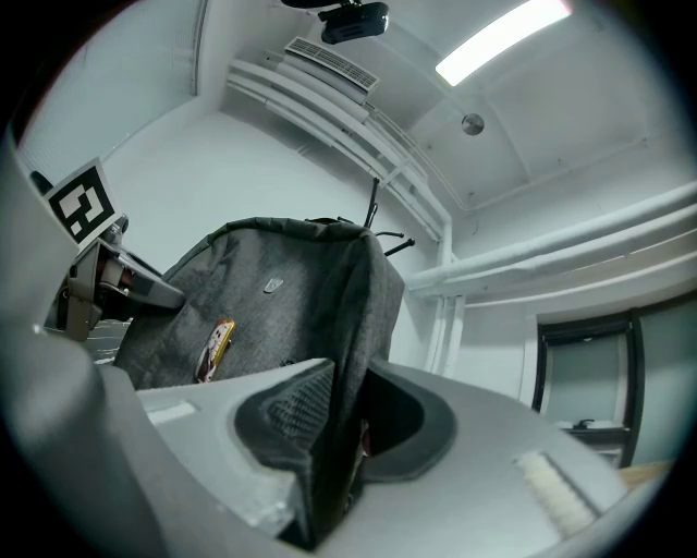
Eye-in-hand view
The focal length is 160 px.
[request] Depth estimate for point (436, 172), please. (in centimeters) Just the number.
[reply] 147.6
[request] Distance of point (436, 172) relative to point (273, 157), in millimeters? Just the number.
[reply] 1629
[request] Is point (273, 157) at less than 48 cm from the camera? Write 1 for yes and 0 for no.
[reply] 0
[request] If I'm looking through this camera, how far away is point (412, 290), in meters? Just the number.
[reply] 1.650
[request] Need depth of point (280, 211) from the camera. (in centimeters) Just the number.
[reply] 115.7
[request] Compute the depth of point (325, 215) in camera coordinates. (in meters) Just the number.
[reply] 1.352
